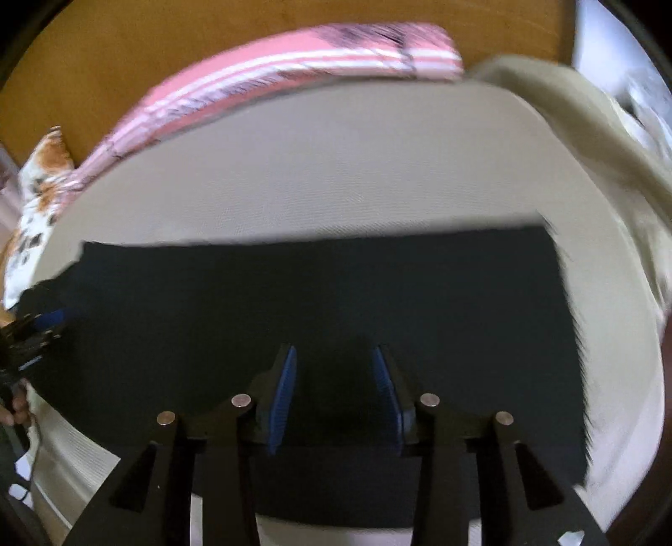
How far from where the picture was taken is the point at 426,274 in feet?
0.523

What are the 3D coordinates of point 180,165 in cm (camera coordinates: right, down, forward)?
(-21.4, -16.7, 28.7)

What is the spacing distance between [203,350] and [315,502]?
12.1cm

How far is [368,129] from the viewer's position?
0.243m

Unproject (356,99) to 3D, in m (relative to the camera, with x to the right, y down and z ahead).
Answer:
(0.030, -0.249, 0.283)

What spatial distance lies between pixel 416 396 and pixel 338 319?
7.9 cm

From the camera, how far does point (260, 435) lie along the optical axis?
0.219 ft

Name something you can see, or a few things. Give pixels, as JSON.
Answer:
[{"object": "crumpled beige cover", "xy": [588, 126]}]

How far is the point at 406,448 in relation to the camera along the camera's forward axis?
2.53 inches

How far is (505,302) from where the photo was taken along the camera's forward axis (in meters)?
0.141

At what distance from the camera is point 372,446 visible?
0.387 feet

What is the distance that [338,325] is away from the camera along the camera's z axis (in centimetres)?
15.3

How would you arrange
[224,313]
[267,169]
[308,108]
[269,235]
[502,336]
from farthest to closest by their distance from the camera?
1. [308,108]
2. [267,169]
3. [269,235]
4. [224,313]
5. [502,336]

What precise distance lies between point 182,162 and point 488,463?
0.418 meters

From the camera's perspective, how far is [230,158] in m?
0.262

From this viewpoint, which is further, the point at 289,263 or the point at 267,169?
the point at 267,169

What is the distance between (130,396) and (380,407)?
0.196 m

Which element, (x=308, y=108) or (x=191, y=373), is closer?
(x=191, y=373)
